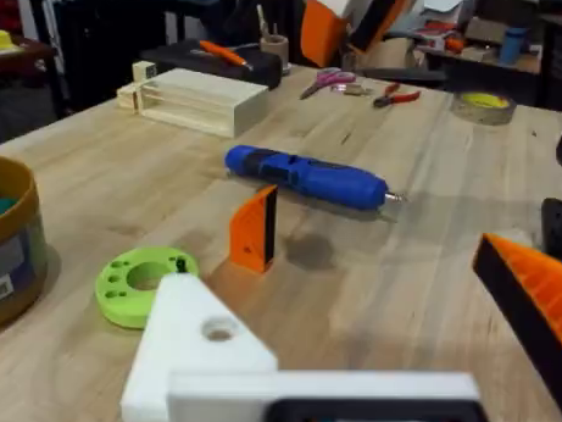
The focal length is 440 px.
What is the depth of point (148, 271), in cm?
40.1
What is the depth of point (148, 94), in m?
0.73
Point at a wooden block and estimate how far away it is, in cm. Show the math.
Pixel: (211, 104)
Edges: (139, 88), (264, 115)
Span in the image = sqrt((264 - 139)^2 + (115 - 88)^2) = 128 px
Actual span ≈ 21.2 cm
Distance = focal length * actual span / span in the image = 440 * 21.2 / 128 = 72.9 cm
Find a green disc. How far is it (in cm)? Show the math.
Pixel: (129, 276)
Edges: (104, 315), (174, 249)
Span in the image = sqrt((174 - 104)^2 + (315 - 249)^2) = 96 px
Actual span ≈ 8.5 cm
Distance = focal length * actual span / span in the image = 440 * 8.5 / 96 = 39.0 cm
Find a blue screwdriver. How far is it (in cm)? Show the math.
Pixel: (335, 183)
Edges: (227, 156), (402, 199)
Span in the image = sqrt((402 - 227)^2 + (199 - 156)^2) = 180 px
Actual span ≈ 22.3 cm
Distance = focal length * actual span / span in the image = 440 * 22.3 / 180 = 54.5 cm
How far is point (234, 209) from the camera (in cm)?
51.3
